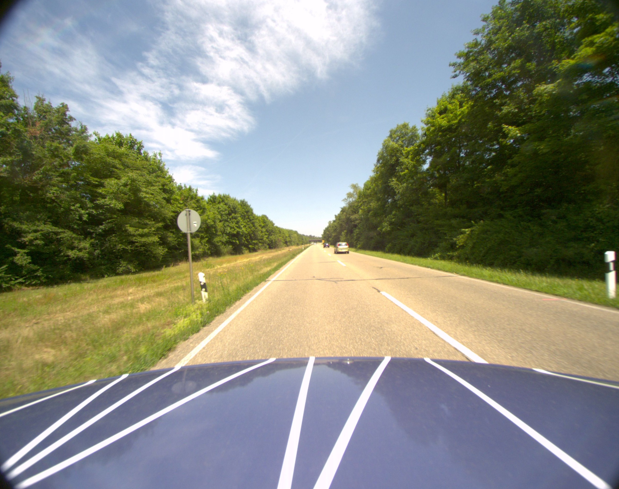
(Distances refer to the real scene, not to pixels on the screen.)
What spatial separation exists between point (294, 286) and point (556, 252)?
1108 cm

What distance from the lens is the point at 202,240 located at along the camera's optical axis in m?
35.5

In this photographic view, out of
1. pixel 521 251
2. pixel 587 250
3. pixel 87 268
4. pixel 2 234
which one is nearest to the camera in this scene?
pixel 587 250

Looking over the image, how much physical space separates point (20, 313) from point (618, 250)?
66.7 feet

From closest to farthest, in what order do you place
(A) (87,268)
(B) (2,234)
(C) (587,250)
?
1. (C) (587,250)
2. (B) (2,234)
3. (A) (87,268)

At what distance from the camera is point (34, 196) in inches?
616

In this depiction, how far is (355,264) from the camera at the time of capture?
1584 centimetres

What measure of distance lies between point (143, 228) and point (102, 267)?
413 centimetres

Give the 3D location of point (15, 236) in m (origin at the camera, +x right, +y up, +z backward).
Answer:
(-17.77, 0.46, -13.77)

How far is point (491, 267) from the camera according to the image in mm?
11798

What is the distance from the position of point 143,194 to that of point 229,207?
30664mm

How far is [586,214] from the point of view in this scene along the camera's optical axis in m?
8.58

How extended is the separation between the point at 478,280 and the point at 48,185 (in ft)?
79.4

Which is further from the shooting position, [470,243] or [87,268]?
[87,268]

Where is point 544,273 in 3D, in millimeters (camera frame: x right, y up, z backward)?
(10687, -1310, -9998)

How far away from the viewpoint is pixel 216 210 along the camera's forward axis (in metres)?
46.3

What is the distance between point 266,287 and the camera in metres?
8.54

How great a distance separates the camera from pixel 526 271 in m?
10.3

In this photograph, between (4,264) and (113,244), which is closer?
(4,264)

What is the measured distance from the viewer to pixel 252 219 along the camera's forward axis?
59.4 metres

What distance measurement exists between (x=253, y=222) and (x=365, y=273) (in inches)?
2077

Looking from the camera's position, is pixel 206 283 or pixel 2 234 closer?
pixel 206 283

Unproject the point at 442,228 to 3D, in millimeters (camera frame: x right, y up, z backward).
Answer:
(11111, 1288, -18535)
